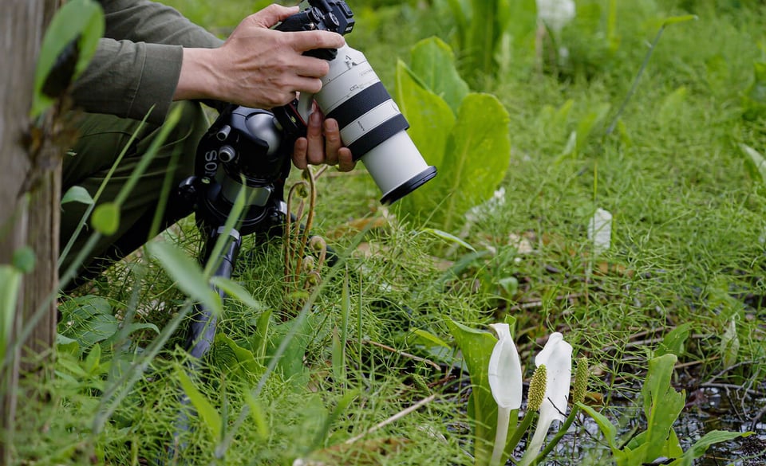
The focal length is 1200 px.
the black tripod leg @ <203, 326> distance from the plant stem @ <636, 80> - 1.14 m
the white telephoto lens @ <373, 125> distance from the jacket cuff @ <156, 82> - 0.28 m
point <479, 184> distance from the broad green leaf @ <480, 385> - 0.62 m
